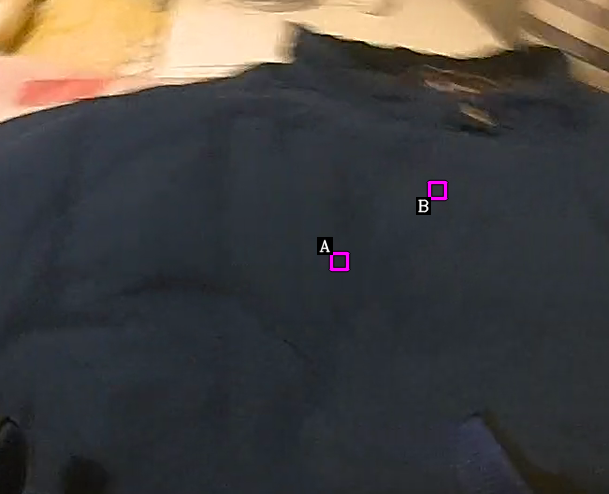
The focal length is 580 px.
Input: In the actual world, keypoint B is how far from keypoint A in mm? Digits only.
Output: 55
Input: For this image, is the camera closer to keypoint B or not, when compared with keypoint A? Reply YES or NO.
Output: NO.
